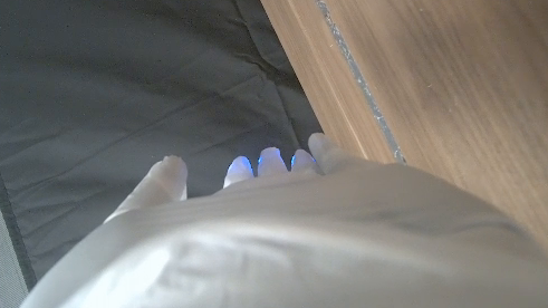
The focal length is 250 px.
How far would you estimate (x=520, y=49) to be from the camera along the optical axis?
0.447 ft

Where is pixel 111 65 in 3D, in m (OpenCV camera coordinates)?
(-0.413, -0.207, 0.577)

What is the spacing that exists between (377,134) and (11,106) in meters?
0.869

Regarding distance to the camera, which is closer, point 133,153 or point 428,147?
point 428,147

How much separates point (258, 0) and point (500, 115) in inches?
21.33

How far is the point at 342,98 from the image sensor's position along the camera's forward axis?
1.238 feet

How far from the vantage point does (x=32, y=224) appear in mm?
586

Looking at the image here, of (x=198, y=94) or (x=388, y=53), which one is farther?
(x=198, y=94)

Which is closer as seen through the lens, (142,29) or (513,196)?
(513,196)

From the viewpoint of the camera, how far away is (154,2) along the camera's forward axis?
576mm

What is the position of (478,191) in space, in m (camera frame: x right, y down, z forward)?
(0.153, 0.026, 0.209)

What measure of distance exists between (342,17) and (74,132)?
26.23 inches

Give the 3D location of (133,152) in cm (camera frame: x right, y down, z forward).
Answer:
(-35.2, -0.4, 58.2)

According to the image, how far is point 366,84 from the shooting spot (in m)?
0.292

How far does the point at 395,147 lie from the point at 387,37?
119 mm

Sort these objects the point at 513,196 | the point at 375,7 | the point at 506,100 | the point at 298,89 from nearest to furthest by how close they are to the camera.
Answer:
the point at 506,100 → the point at 513,196 → the point at 375,7 → the point at 298,89

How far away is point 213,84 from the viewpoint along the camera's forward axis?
22.76 inches

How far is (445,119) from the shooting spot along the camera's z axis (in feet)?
0.675

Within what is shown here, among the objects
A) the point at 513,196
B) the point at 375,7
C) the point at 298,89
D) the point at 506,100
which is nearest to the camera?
the point at 506,100

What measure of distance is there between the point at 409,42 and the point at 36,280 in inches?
35.52

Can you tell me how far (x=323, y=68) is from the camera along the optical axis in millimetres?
394

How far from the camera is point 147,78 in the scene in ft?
1.896

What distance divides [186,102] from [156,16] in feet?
0.699
